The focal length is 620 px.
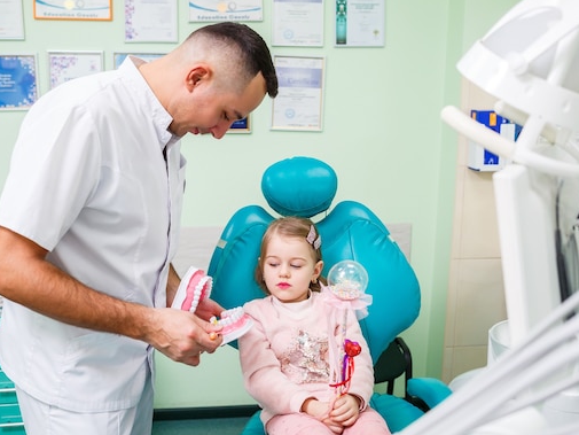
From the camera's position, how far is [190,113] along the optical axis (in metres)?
1.44

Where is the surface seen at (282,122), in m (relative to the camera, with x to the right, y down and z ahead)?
(-0.03, -0.40, 2.60)

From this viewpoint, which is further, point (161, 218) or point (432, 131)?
point (432, 131)

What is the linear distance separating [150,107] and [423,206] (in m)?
1.61

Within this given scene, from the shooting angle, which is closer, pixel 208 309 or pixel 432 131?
pixel 208 309

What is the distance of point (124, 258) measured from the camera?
1.45m

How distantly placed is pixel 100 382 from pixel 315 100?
154cm

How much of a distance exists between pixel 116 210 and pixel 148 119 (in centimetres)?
23

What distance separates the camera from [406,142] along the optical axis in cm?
269

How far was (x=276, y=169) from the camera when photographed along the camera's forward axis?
1.96 metres

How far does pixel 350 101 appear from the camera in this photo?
2.63 meters

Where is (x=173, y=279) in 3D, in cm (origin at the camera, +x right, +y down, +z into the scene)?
(-34, 18, 182)

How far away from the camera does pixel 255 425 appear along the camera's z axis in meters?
1.92

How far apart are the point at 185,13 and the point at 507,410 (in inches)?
89.6

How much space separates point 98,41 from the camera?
8.08 feet

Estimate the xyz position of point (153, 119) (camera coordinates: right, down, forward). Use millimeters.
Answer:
(-321, -229, 1452)

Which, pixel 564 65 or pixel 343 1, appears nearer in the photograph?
pixel 564 65

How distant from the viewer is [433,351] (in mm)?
2851

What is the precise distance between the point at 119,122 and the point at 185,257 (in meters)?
1.35

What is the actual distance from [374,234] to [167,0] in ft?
4.15

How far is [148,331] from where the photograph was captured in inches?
53.0

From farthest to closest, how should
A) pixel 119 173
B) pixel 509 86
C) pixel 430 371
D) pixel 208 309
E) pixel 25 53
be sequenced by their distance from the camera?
pixel 430 371 > pixel 25 53 > pixel 208 309 > pixel 119 173 > pixel 509 86

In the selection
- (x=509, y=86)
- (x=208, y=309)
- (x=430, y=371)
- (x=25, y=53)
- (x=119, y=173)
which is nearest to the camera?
(x=509, y=86)
